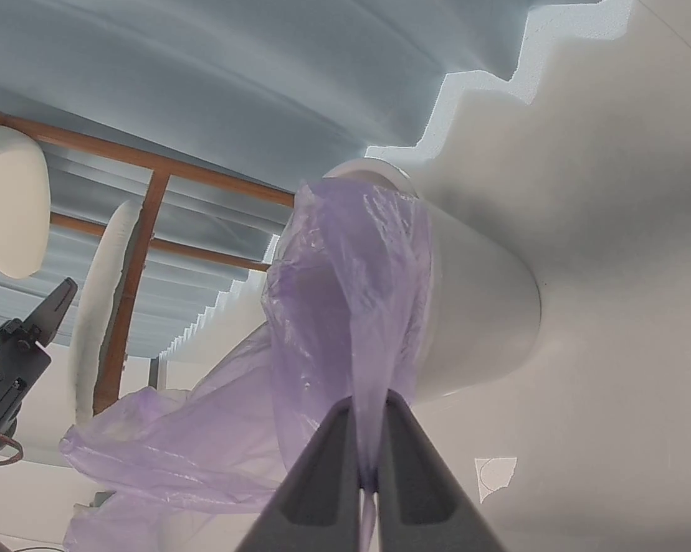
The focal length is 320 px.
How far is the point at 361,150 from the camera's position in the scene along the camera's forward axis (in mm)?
628

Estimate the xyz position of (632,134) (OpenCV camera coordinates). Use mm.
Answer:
(311, -147, 248)

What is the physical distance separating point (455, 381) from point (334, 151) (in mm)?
485

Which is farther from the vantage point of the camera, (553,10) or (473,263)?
(553,10)

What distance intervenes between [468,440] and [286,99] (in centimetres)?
60.1

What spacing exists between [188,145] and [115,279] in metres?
0.24

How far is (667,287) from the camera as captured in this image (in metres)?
0.22

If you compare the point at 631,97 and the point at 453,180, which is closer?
the point at 631,97

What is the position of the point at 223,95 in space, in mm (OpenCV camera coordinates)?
(-208, -291, 467)

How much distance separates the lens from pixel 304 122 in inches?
21.77

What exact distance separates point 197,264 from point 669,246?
100.5 cm

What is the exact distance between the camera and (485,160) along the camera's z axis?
41.8 cm

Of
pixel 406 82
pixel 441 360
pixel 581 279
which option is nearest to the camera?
pixel 441 360

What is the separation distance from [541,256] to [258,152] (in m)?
0.47

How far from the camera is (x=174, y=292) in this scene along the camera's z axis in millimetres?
1201

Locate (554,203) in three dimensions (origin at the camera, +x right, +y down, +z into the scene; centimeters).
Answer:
(24.7, -8.1, 32.8)

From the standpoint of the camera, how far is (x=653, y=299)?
228 millimetres

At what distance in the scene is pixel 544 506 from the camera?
0.906 feet

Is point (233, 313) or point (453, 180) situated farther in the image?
point (233, 313)

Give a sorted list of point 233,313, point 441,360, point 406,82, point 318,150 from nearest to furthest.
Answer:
point 441,360
point 406,82
point 318,150
point 233,313

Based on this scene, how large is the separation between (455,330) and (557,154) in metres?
0.28

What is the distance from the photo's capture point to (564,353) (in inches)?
11.75

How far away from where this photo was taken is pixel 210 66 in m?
0.44
